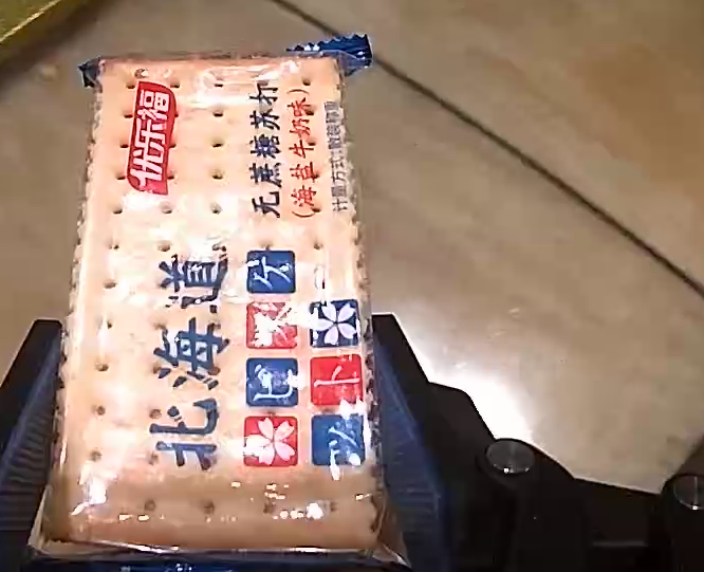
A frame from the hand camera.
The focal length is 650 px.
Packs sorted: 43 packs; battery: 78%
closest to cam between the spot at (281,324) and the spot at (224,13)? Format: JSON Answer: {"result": "spot at (281,324)"}
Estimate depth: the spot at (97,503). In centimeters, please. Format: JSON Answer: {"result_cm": 9.5}
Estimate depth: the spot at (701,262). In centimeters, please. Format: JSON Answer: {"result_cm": 16.3}
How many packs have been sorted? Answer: 43 packs have been sorted.
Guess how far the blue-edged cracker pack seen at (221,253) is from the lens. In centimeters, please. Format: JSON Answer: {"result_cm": 11.9}
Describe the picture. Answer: A clear-wrapped rectangular cracker with Chinese text sits between dark gripper fingers above a shiny beige floor.
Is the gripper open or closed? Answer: Partly open, around an item
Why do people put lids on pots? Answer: Lids keep heat in, so food cooks faster.
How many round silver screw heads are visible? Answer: There are two round silver screw heads.
